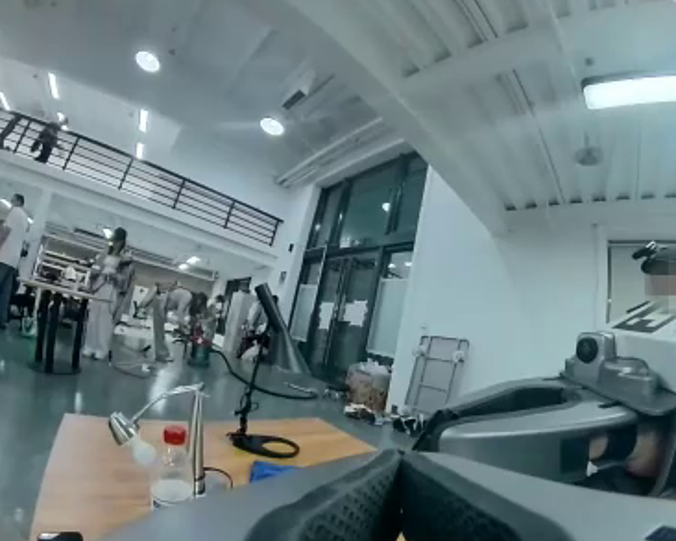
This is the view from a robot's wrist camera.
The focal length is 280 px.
[request] Estimate the camera's range to the spot at column 178, row 111. Measure in m. Digits only.
[reply] 4.96
[request] How far is the spot at column 403, row 288 from me, looking through this camera, in m? Digits only.
[reply] 4.17
[request] What is the distance between the camera and the spot at column 588, row 377, in m? Digits only.
[reply] 0.12
[request] How far away from the viewer does the spot at column 405, row 98 sit, in m? Digits only.
[reply] 1.76
